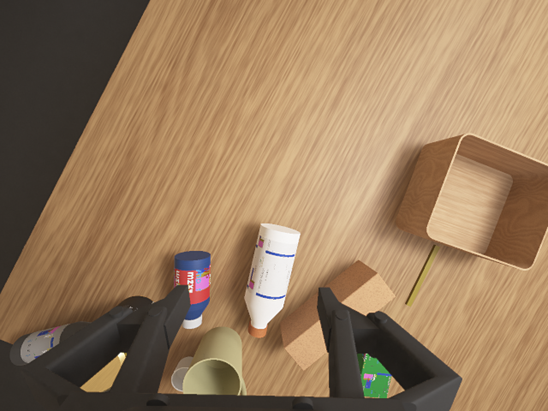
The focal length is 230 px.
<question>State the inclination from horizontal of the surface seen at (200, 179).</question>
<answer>0°</answer>
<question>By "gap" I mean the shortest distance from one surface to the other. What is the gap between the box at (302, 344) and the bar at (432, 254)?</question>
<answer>0.075 meters</answer>
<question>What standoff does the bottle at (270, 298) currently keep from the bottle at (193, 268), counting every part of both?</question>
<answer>0.056 meters</answer>
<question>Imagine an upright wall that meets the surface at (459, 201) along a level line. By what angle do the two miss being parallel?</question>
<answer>90°</answer>
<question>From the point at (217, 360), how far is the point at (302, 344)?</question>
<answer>0.160 meters</answer>
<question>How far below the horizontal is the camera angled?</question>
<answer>84°</answer>
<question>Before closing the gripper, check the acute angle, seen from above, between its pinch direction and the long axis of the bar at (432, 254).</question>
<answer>66°</answer>
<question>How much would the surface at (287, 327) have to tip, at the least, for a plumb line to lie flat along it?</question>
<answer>0°</answer>
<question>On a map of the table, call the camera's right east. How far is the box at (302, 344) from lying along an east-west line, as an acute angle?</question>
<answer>38°</answer>
